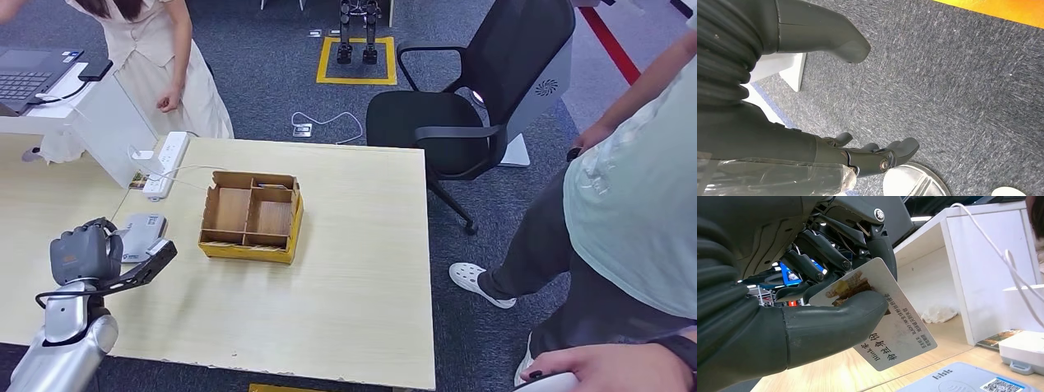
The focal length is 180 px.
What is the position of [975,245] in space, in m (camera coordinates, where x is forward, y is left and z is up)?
(0.311, -0.186, 0.090)

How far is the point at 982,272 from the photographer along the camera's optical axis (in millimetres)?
312

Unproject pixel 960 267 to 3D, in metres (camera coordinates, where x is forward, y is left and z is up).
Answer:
(0.300, -0.152, 0.048)

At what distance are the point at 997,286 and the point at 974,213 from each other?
0.460 ft

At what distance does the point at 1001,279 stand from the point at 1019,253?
0.238 ft

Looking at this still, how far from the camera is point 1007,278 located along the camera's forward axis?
32.8 cm

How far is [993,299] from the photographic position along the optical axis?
316mm

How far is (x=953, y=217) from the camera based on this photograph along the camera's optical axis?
30.2 centimetres

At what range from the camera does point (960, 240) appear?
303 mm

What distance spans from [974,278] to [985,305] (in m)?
0.052

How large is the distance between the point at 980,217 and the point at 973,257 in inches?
3.11

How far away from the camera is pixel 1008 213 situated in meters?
0.337

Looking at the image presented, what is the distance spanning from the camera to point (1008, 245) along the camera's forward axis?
0.334 meters

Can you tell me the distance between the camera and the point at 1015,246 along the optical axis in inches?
13.33

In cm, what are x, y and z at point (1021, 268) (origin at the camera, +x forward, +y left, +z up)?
(34.0, -29.3, 5.4)

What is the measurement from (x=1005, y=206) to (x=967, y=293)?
194mm

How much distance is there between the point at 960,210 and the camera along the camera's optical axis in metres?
0.303
